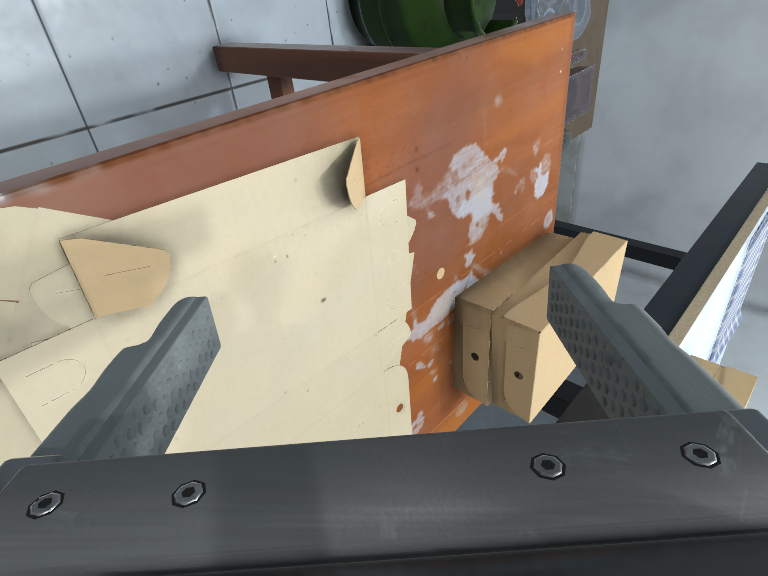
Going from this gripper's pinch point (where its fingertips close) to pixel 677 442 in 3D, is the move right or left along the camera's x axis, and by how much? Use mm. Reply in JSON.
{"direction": "right", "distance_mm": 43}

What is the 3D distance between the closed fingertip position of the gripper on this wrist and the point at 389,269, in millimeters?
227

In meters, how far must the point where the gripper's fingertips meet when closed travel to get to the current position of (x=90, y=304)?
0.151

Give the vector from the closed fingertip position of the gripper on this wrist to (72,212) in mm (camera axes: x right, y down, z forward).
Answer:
(-135, -39, 51)

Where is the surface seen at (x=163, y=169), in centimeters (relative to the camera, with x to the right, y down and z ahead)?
(-10.7, -5.7, 23.7)

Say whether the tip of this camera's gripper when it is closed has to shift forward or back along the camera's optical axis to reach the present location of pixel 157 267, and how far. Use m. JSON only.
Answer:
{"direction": "forward", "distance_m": 0.068}

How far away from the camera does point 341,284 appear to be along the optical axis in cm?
35.4

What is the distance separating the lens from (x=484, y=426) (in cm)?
137.7

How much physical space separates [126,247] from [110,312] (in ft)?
0.116

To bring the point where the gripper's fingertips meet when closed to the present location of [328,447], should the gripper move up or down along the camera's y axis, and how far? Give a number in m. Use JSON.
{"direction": "down", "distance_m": 0.018}

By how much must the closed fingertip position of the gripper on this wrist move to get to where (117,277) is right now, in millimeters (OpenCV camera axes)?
(-122, -11, 64)

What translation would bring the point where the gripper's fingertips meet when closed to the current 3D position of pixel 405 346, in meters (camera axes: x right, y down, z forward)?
(0.021, 0.047, 0.282)

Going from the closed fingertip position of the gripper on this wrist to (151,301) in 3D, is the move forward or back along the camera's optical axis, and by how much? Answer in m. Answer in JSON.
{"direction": "forward", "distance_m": 0.075}

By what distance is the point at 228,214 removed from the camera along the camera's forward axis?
0.883 ft

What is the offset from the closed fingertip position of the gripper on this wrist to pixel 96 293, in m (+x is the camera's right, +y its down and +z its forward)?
(-0.132, -0.004, 0.065)

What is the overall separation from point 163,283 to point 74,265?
37mm

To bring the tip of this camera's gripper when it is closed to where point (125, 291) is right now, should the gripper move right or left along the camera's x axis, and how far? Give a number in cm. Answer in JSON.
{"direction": "left", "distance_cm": 12.1}

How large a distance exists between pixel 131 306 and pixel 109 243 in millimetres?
34

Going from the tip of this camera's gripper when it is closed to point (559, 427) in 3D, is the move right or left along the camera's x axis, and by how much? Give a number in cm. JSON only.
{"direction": "right", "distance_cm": 2.8}

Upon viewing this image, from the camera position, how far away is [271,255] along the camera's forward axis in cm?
30.0
